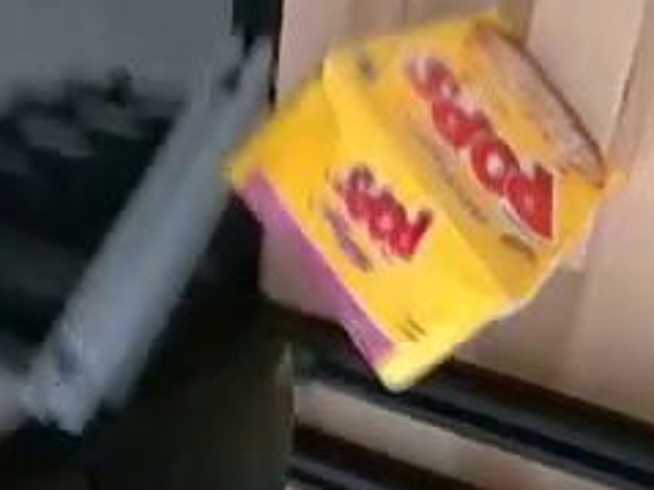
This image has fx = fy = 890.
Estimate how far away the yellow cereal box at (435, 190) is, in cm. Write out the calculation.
Actual size ≈ 7.3 cm
Endpoints: (329, 53), (521, 302)
Size in the image = sqrt((521 - 329)^2 + (302 - 53)^2) = 314 px
Distance = focal length * actual size / size in the image = 890 * 7.3 / 314 = 20.7 cm
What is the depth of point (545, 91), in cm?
29.5
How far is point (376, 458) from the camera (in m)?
0.37
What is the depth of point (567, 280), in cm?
32.5
